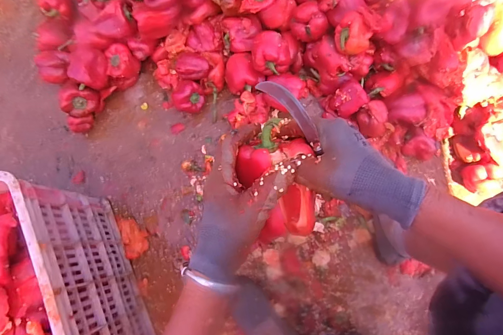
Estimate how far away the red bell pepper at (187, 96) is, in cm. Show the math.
Edges: (170, 96), (204, 96)
Real size: about 9.0 cm
Apparent size = 204 - 170 = 34 px
Focal length: about 300 px
Depth = focal length * real size / apparent size = 300 * 9.0 / 34 = 79.4 cm
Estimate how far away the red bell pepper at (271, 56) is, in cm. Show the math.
Edges: (270, 30), (270, 75)
Real size: about 10.8 cm
Apparent size = 75 - 30 = 45 px
Depth = focal length * real size / apparent size = 300 * 10.8 / 45 = 72.0 cm
